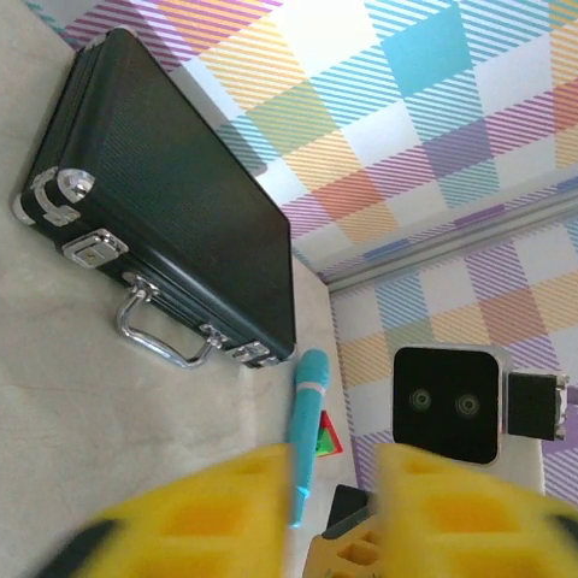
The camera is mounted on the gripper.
the chrome handle lateral position vs fingertips: Left 14.8cm.
range to the chrome handle: 37.2cm.
